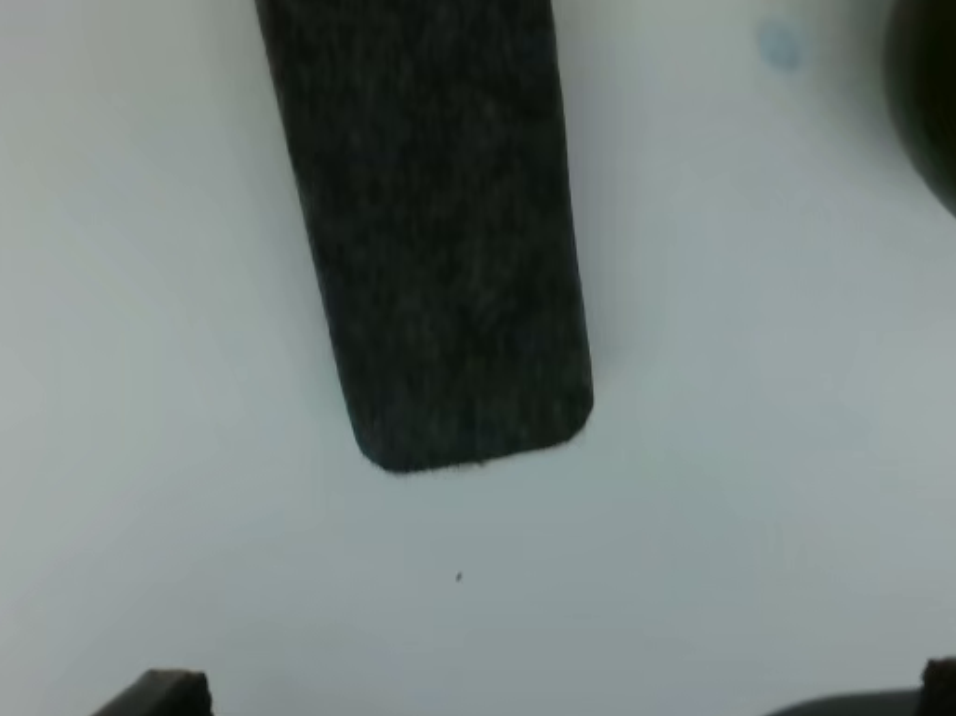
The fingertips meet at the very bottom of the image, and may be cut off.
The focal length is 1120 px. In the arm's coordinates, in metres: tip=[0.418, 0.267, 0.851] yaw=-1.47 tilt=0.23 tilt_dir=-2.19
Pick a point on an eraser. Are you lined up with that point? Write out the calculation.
Eraser: at (430, 216)
Going straight down, the gripper lands at: (446, 292)
Error right in the picture ≈ -0.002 m
Error up in the picture ≈ 0.015 m
Picture right, in the arm's axes = (cos(yaw), sin(yaw)) = (cos(-1.47), sin(-1.47)) = (0.101, -0.995)
Picture up, in the arm's axes = (-sin(yaw), cos(yaw)) = (0.995, 0.101)
Move = error right * picture right + error up * picture up = -0.002 * (0.101, -0.995) + 0.015 * (0.995, 0.101) = (0.015, 0.004) m
Goal = tip + move = (0.418, 0.267) + (0.015, 0.004) = (0.433, 0.271) m
Distance to move = sqrt(0.015^2 + 0.004^2) = 0.016 m
Lined up (within 0.02 m)? 0.016 < 0.02, so yes
